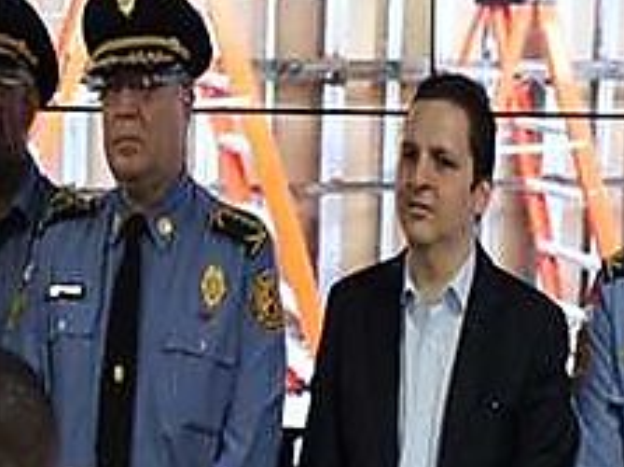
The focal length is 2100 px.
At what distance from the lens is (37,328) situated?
3.37 m

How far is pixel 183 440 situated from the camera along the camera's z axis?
3.23 m

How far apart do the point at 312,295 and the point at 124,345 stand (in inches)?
57.6

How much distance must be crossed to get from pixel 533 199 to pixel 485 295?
174 cm

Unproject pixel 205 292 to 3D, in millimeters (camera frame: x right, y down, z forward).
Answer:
(-165, 91, 3261)

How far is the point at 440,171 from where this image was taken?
2.92 metres

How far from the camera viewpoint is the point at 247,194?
4.73 meters

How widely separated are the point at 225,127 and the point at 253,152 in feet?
0.28

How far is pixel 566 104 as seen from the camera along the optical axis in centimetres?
463

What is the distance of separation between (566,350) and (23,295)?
98cm

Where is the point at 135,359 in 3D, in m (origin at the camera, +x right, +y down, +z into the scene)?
(-0.28, 0.20, 3.28)

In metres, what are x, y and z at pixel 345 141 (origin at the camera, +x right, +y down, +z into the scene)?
(0.07, -0.21, 4.72)

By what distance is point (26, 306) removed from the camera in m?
3.41

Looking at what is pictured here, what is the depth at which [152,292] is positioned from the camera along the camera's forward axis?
3.29 m

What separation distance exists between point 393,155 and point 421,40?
0.26m

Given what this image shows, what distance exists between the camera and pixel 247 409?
314 centimetres

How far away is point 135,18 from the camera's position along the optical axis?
3.36m
